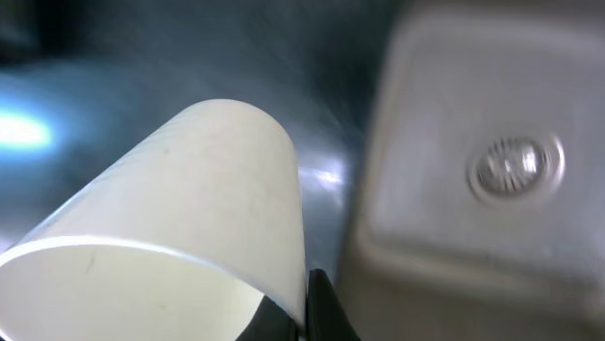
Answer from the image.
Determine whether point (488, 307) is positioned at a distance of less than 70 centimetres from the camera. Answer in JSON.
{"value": true}
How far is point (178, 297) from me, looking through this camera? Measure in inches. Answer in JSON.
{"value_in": 4.2}
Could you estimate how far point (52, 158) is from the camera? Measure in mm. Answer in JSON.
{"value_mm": 291}
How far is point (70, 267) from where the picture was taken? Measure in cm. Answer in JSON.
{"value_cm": 8.9}
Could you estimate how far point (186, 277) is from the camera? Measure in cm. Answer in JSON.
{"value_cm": 11.0}
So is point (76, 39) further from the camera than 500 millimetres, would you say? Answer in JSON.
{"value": false}
